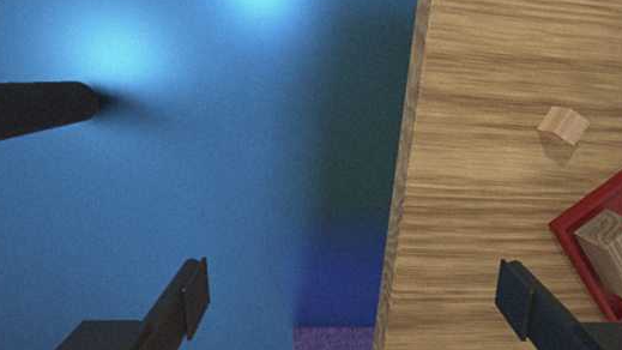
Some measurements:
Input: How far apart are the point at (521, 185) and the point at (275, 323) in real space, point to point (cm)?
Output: 95.5 centimetres
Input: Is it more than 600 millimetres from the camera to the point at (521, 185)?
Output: No
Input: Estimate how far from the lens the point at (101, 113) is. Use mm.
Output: 934 millimetres
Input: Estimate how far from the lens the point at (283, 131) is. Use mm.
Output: 976 millimetres
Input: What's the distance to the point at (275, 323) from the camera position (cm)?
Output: 110.1 centimetres
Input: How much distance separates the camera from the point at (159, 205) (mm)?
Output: 996 millimetres
